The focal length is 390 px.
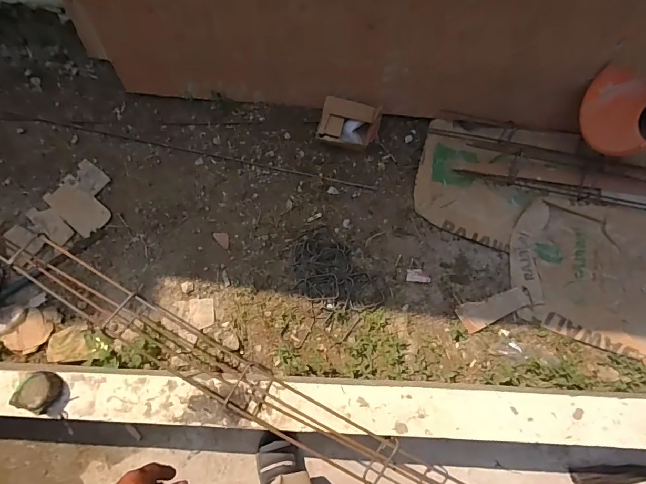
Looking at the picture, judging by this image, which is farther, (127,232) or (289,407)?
(127,232)

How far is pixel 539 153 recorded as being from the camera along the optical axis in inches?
48.19

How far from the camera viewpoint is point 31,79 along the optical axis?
136.4cm

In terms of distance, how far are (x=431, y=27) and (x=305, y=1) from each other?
38.8 centimetres

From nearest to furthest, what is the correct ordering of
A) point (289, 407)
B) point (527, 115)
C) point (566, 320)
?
point (289, 407) < point (566, 320) < point (527, 115)

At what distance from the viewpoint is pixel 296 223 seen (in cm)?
123.1

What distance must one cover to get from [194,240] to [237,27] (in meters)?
0.66

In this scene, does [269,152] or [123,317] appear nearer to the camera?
[123,317]

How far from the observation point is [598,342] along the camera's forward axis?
1070 mm

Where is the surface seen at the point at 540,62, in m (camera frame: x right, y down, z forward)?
(0.623, -0.517, 1.141)

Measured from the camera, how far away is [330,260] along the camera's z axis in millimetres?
1187

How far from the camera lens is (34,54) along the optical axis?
1.36 m

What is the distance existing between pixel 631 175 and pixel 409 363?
0.87m

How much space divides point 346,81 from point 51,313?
1148 mm

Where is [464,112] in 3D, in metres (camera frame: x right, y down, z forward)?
(0.456, -0.420, 1.271)

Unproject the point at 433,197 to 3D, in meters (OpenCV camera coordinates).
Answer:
(0.348, -0.140, 1.240)

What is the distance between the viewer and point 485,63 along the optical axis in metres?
1.20

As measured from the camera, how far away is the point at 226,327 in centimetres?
116.2

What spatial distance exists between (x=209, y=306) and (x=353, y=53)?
0.85m

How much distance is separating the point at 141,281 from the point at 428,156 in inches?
39.17

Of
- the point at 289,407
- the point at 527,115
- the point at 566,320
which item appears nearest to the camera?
the point at 289,407

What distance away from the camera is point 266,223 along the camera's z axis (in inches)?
48.78
